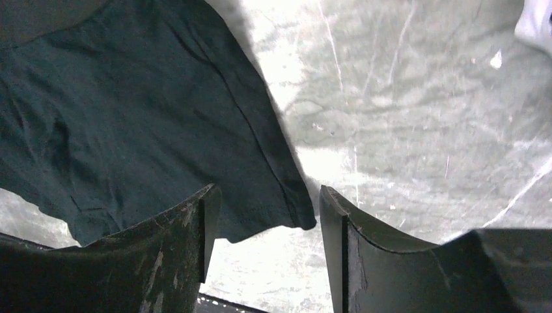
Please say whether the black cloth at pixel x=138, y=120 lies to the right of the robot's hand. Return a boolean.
false
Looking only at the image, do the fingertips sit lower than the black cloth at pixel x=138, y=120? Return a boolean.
true
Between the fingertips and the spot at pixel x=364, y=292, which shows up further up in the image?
the fingertips
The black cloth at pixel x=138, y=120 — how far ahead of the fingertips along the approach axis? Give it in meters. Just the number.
0.064
